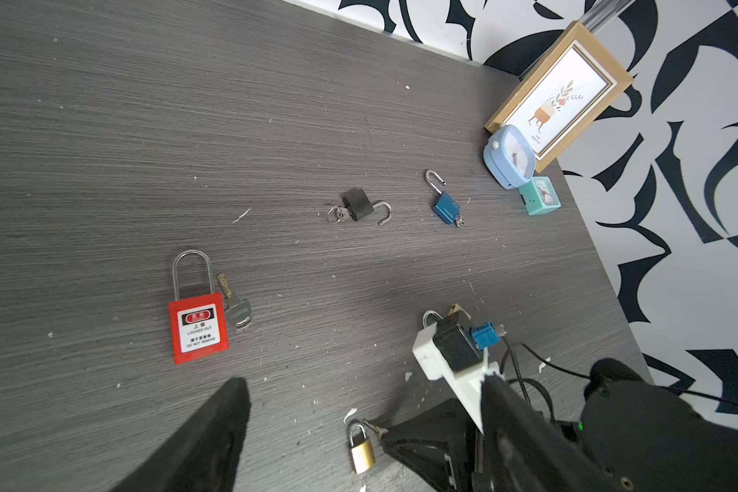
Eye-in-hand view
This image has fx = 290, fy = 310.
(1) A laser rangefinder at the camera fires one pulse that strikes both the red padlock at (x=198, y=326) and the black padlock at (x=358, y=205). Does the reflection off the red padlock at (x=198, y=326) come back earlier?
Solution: Yes
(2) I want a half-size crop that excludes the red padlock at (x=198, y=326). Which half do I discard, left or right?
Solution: Left
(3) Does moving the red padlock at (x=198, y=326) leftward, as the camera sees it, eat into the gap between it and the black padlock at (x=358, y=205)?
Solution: No
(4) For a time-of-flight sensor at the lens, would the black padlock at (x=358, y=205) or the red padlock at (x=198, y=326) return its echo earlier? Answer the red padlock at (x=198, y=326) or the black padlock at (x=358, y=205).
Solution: The red padlock
